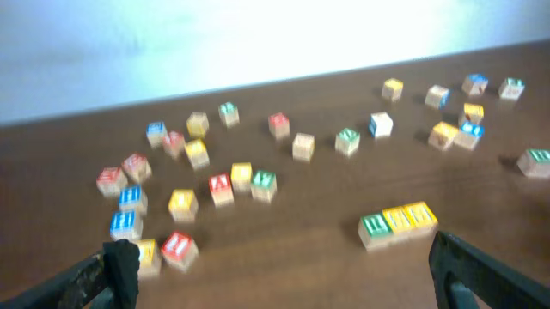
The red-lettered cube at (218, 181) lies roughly 0.335 m from the fingertips.
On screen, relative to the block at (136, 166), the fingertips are lower.
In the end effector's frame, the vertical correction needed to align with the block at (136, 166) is 0.146 m down.
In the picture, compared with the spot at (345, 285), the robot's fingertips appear higher.
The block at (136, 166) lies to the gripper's left.
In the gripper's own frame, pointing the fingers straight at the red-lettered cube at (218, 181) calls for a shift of 0.085 m to the left and 0.148 m down.
